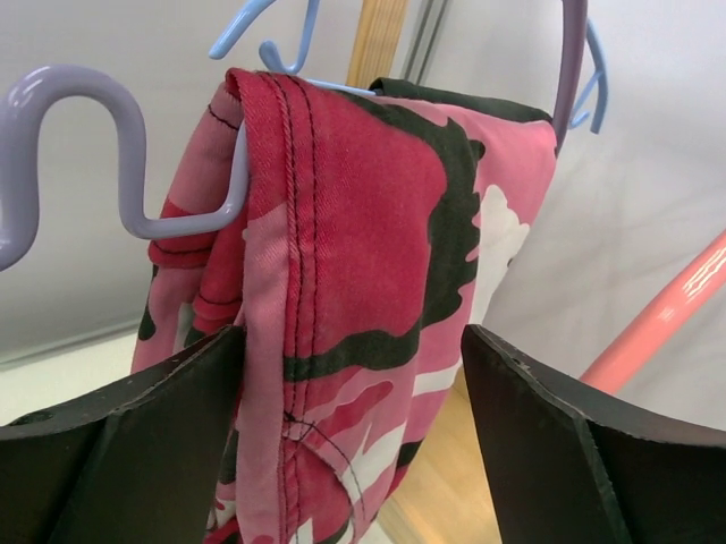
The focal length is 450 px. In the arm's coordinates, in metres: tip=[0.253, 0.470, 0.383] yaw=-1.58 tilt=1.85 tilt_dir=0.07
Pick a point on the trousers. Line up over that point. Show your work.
Trousers: pixel (374, 226)
Spot straight below the gripper: (351, 336)
Offset right in the image ≈ -0.002 m
Offset up in the image ≈ 0.018 m
Image right, in the arm's axes = (cos(yaw), sin(yaw)) = (cos(-1.58), sin(-1.58)) = (-0.009, -1.000)
Image up, in the arm's axes = (-sin(yaw), cos(yaw)) = (1.000, -0.009)
Move = offset right * image right + offset up * image up = -0.002 * (-0.009, -1.000) + 0.018 * (1.000, -0.009) = (0.018, 0.002) m
Goal = tip + move = (0.253, 0.470) + (0.018, 0.002) = (0.271, 0.472) m
Distance to move = sqrt(0.018^2 + 0.002^2) = 0.018 m
Lined up already (within 0.02 m)? 0.018 < 0.02, so yes
